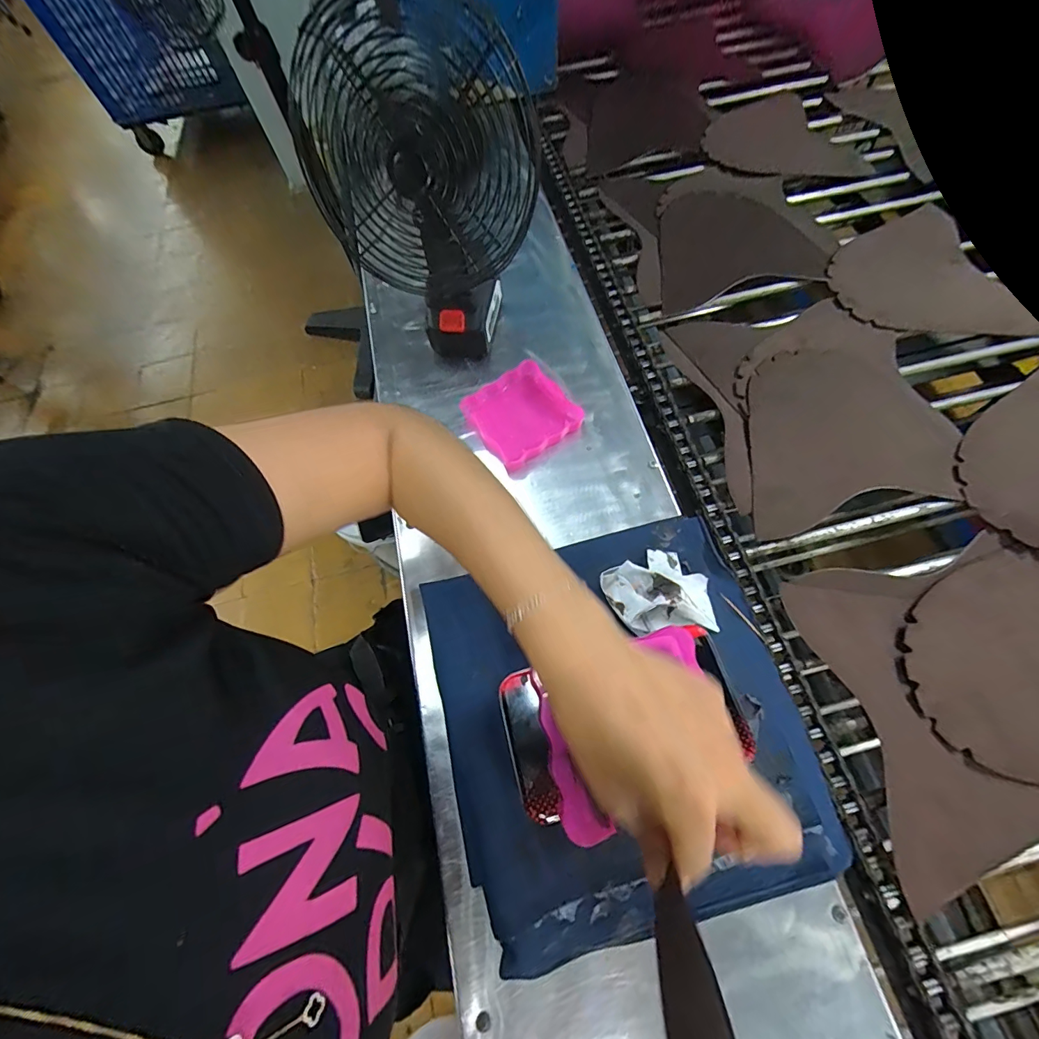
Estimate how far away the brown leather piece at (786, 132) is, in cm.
74.9
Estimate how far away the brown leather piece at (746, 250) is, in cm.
69.0
